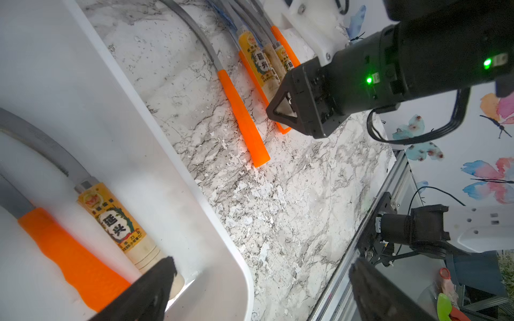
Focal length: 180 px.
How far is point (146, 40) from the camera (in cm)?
22.3
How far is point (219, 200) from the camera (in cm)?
24.9
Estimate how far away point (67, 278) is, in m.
0.152
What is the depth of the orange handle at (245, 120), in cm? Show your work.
True size ≈ 14.4 cm
Opposite edges: (225, 71), (263, 164)
Size in the image = √((263 − 225)² + (164 − 71)²) = 100 px
Distance = focal length × true size ÷ size in the image = 180 × 14.4 ÷ 100 = 25.9 cm
